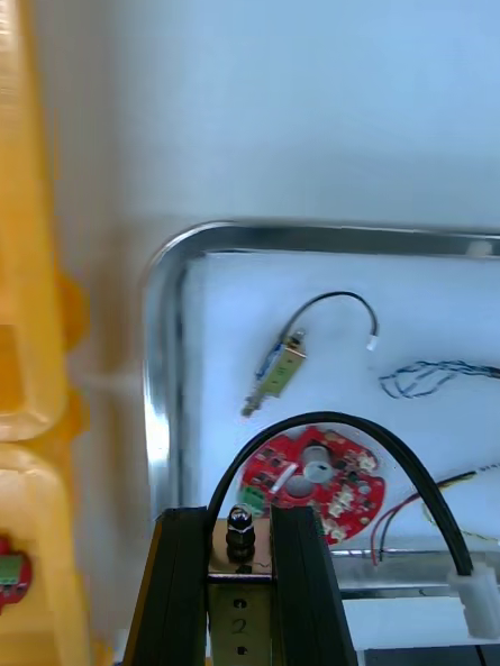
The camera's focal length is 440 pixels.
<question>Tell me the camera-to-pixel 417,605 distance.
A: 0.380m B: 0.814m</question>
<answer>A</answer>
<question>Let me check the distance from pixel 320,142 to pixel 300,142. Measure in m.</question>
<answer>0.009m</answer>
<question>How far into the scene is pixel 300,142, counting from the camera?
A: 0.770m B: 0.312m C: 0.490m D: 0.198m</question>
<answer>D</answer>
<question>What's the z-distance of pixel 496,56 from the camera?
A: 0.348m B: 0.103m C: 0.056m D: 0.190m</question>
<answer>D</answer>
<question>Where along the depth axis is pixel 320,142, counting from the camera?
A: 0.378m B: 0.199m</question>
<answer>B</answer>
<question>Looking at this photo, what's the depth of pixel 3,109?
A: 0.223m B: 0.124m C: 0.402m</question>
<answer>B</answer>
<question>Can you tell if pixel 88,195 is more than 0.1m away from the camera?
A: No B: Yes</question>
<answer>B</answer>
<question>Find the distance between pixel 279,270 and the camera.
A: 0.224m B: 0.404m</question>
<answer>A</answer>
